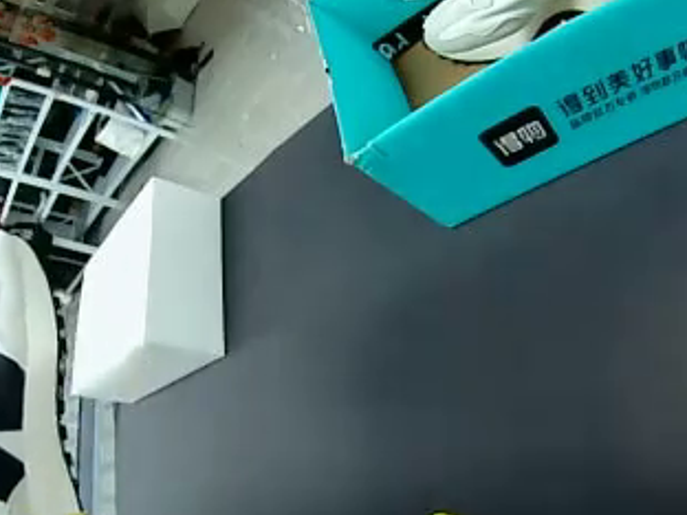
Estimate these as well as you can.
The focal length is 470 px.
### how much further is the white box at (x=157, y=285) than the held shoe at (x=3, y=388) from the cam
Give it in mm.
448 mm.

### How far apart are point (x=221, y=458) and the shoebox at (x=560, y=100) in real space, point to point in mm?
628 mm.

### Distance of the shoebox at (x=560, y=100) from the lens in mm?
318 mm.

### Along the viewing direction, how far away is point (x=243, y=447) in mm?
594 mm.

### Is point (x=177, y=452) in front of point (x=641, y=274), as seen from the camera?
No.

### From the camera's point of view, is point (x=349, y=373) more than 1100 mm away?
No.

